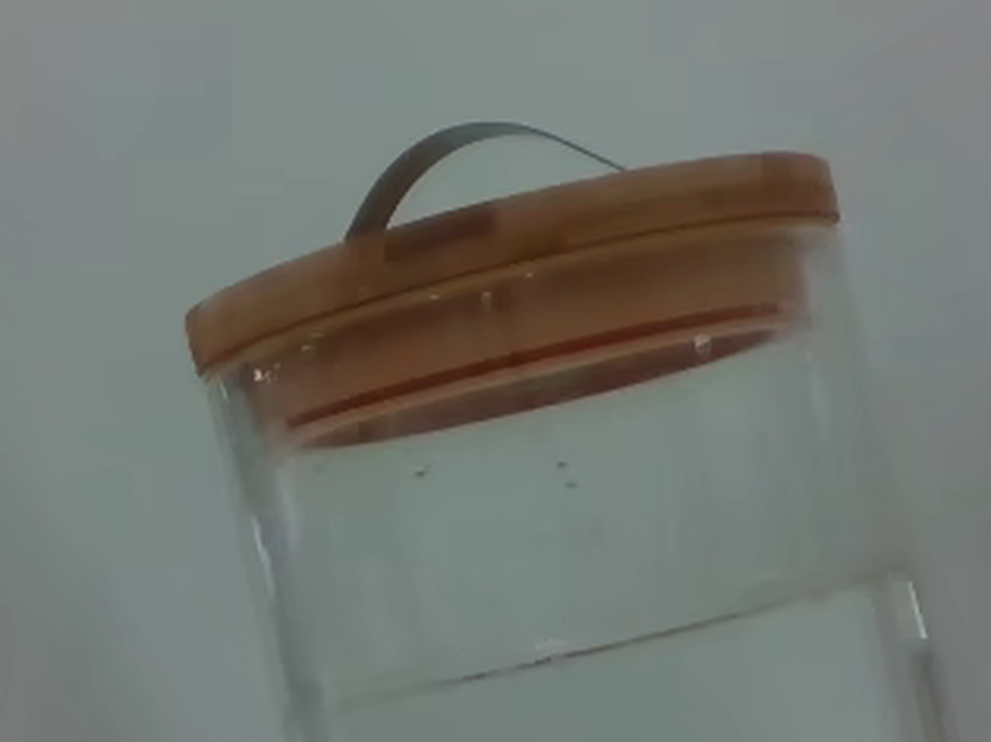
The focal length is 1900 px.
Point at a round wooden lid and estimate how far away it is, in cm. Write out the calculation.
Location: (725, 196)
Edge pixels: (185, 326), (828, 171)
Apparent size = √((828 - 185)² + (326 - 171)²) = 661 px
True size ≈ 14.3 cm
Depth = focal length · true size / apparent size = 1900 · 14.3 / 661 = 41.1 cm
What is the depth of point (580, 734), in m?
0.39
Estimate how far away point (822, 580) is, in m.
0.40
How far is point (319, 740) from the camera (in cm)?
41.0
